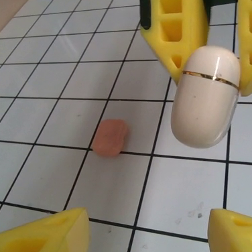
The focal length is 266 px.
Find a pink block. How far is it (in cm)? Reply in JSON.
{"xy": [110, 137], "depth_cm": 37.7}
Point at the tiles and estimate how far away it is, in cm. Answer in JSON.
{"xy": [18, 77], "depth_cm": 55.7}
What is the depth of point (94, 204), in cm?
34.2
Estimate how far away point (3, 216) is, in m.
0.362
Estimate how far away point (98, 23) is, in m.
0.617
